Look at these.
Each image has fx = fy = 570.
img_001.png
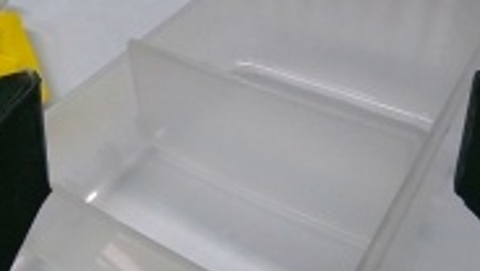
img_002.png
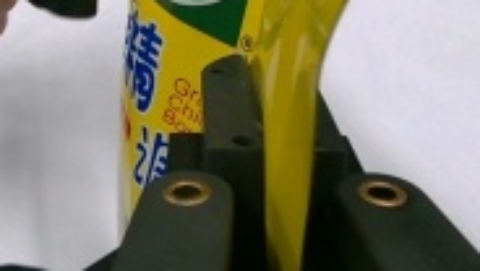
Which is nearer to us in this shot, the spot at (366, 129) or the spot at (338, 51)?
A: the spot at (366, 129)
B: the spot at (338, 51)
A
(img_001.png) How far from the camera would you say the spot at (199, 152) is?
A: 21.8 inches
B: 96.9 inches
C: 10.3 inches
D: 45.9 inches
C
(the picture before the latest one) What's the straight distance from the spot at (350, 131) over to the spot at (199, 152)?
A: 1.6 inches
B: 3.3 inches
B
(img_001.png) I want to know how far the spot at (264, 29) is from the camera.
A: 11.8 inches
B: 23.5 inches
A
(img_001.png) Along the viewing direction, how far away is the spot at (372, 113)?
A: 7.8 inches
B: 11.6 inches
B
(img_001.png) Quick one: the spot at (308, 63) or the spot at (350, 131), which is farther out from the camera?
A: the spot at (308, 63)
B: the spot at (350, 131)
A
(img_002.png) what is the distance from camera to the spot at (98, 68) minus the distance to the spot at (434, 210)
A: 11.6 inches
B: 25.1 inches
A
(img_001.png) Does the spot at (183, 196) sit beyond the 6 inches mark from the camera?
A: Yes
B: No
A
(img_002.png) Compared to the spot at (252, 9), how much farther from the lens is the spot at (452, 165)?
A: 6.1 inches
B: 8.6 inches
A
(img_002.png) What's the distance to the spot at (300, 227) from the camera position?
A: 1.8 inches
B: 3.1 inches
B
